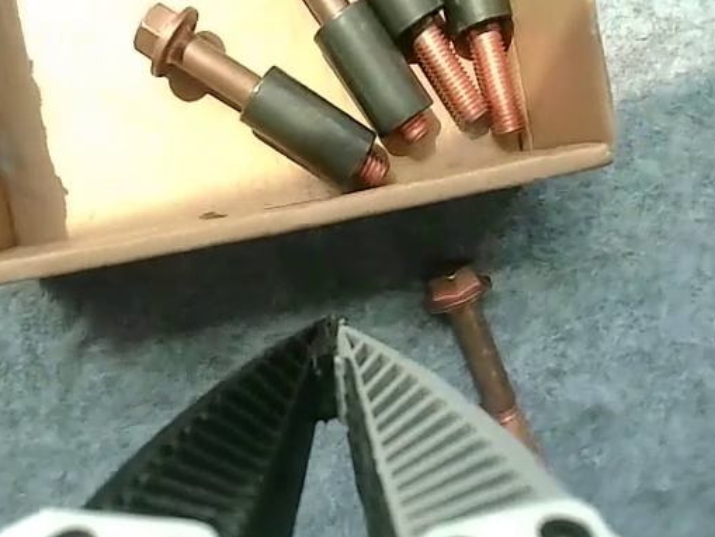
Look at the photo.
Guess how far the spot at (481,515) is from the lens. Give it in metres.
0.084 metres
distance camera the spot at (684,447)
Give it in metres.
0.207 metres
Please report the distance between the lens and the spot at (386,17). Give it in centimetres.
17.5 centimetres
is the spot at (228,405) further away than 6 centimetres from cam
yes
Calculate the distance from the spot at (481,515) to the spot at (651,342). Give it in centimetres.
14.3 centimetres
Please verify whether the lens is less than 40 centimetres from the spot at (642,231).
yes
